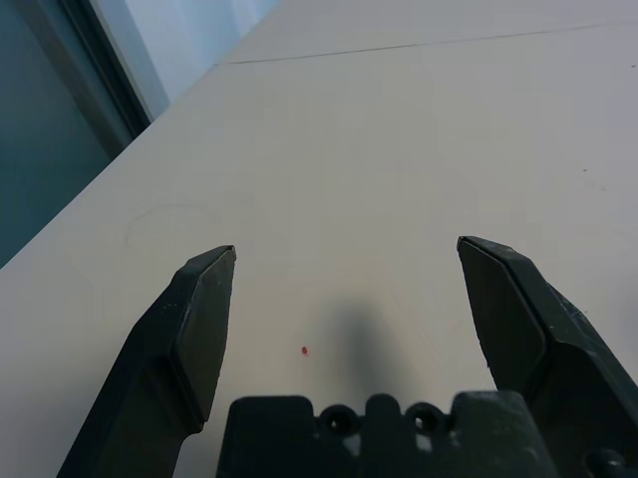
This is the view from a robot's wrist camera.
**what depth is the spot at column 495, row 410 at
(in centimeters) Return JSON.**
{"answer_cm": 6.1}

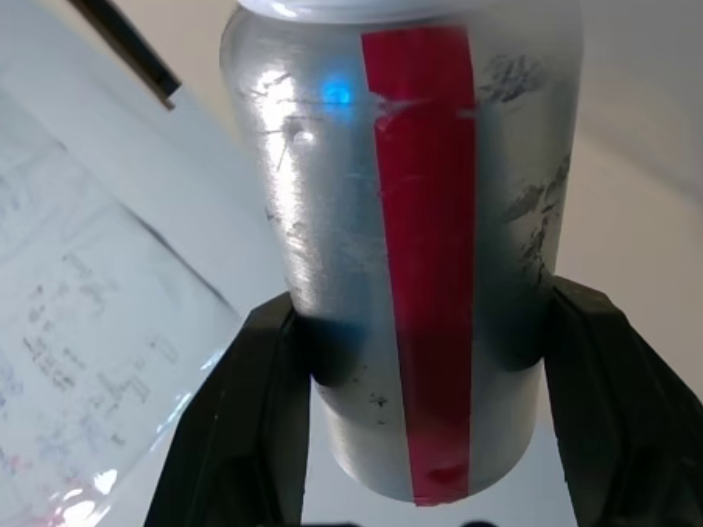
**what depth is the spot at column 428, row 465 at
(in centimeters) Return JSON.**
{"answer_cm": 11.2}

